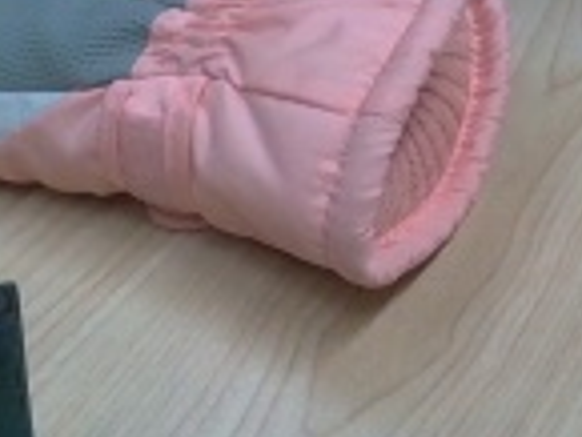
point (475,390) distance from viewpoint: 16 centimeters
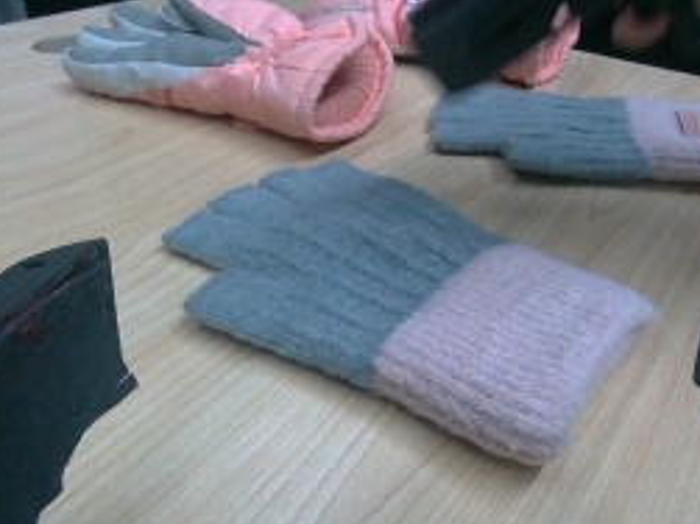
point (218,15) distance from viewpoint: 35 centimeters
